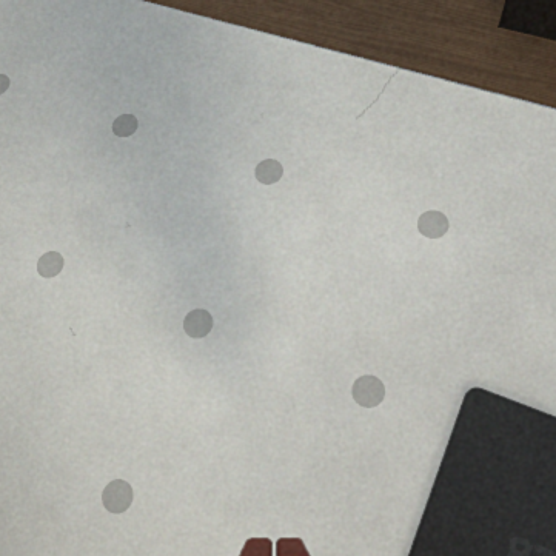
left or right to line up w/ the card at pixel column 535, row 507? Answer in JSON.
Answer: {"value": "right"}
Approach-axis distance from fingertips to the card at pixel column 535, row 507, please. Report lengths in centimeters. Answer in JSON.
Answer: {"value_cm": 2.3}
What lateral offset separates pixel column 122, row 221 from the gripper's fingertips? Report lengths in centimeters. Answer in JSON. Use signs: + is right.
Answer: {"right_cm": -4.4}
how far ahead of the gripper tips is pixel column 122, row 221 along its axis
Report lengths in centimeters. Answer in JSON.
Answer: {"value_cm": 6.6}
